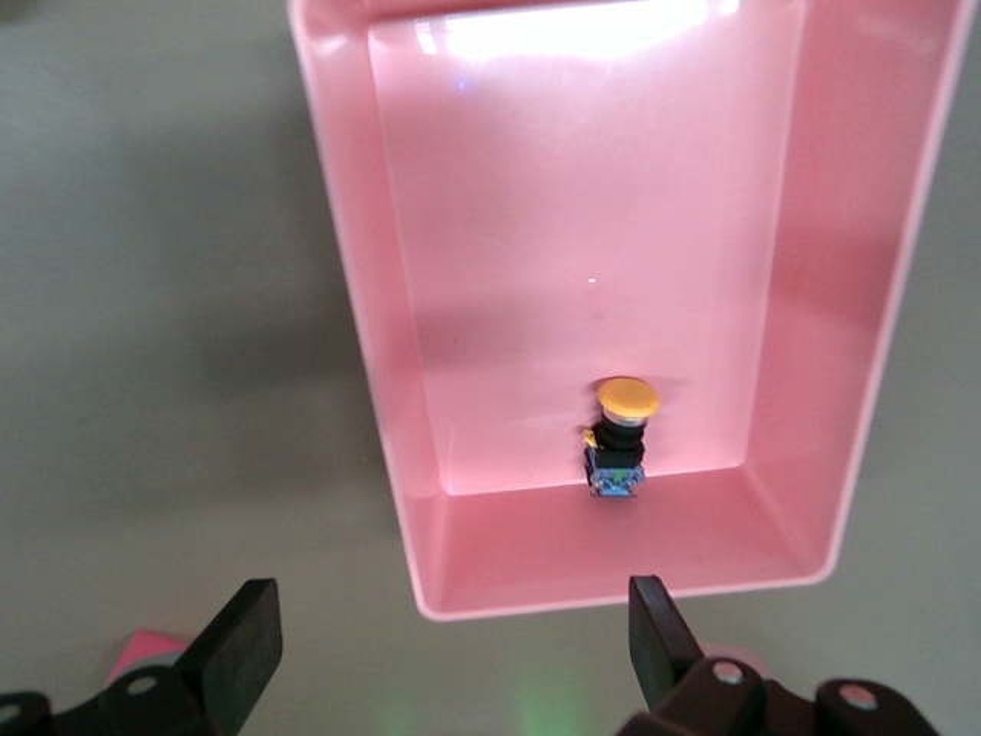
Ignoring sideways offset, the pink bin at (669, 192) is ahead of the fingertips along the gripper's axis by 19cm.
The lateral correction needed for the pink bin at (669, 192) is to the right.
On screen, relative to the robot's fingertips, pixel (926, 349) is higher.
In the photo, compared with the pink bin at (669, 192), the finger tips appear lower.
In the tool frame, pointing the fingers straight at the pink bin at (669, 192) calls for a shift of 11cm to the right and 14cm up.
